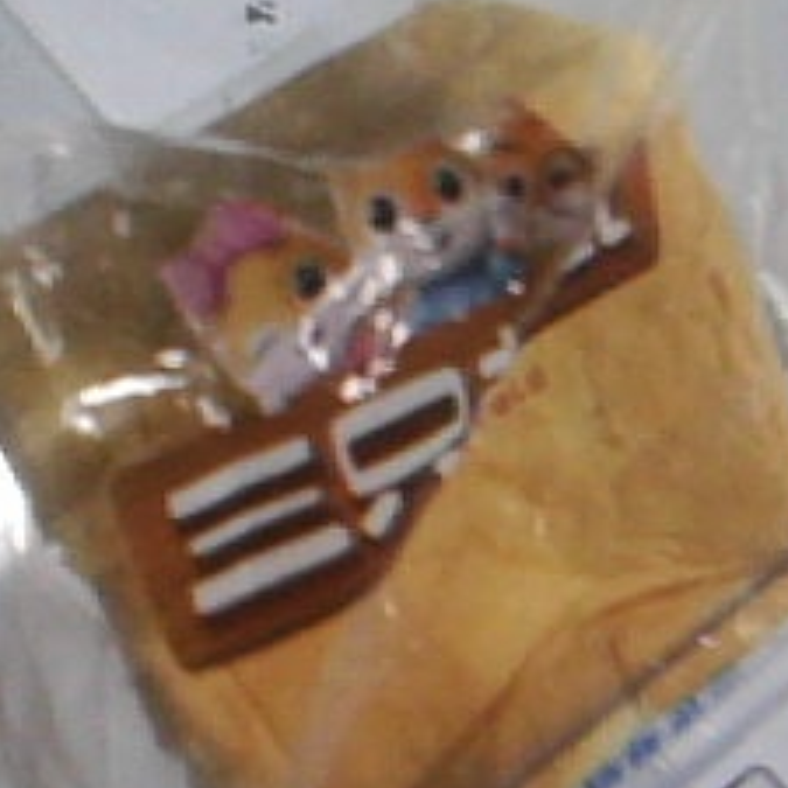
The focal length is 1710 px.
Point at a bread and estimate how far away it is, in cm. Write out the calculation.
Location: (607, 530)
Opposite edges: (113, 617), (744, 259)
Size in pixels = √((744 - 113)² + (617 - 259)²) = 725 px
True size ≈ 6.9 cm
Distance = focal length · true size / size in pixels = 1710 · 6.9 / 725 = 16.3 cm
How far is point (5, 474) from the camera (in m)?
0.174
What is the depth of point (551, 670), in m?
0.177
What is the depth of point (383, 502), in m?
0.154
